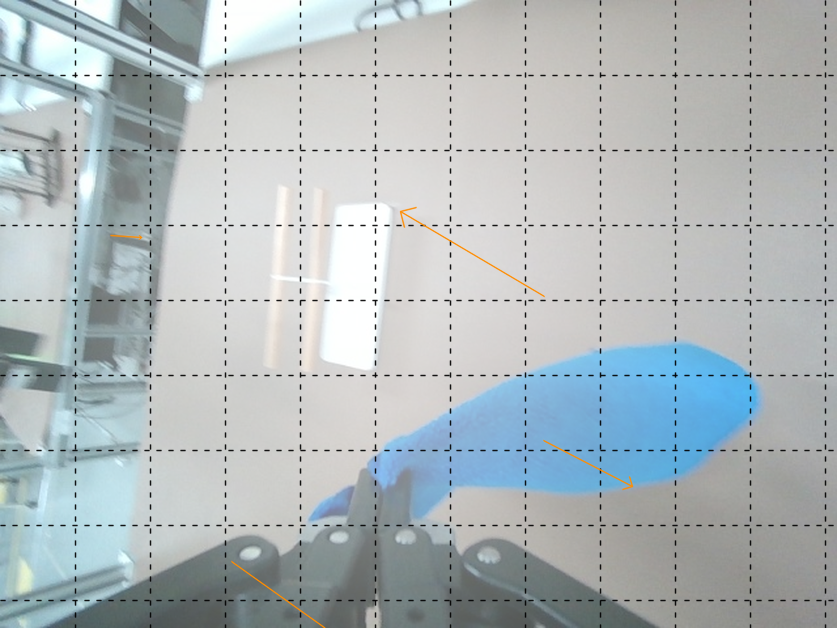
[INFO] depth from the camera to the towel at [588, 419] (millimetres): 180
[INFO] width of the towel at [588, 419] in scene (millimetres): 46
